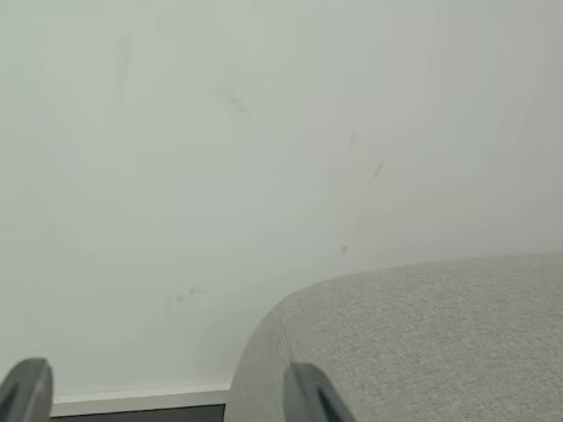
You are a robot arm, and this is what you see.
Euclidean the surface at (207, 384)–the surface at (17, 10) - 48.1 centimetres.
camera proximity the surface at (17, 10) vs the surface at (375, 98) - The surface at (17, 10).
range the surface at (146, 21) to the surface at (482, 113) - 36.5 centimetres.
